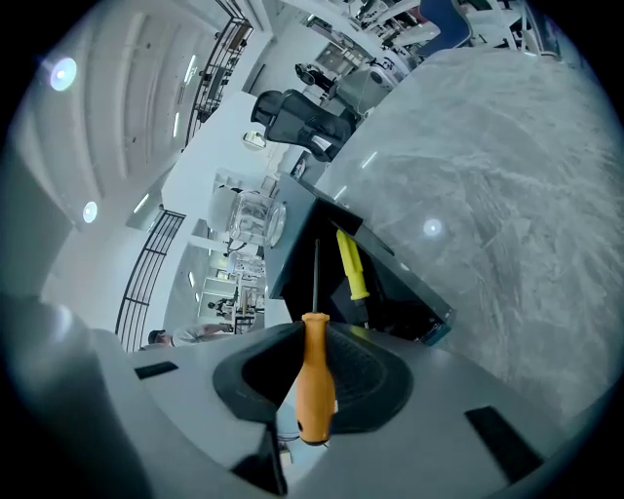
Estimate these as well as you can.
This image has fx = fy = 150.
Q: How much larger is the depth of the dark blue box at (293,249) than that of the orange-handled screwdriver at (314,381)?
A: Roughly 2.9 in.
Q: Estimate depth: the surface at (415,235).
A: I'd estimate 7.3 in.
Q: camera to the yellow-handled screwdriver at (351,262) distance pls
A: I'd estimate 5.7 in.
Q: The surface at (184,217) — depth?
A: It's 150.3 in away.
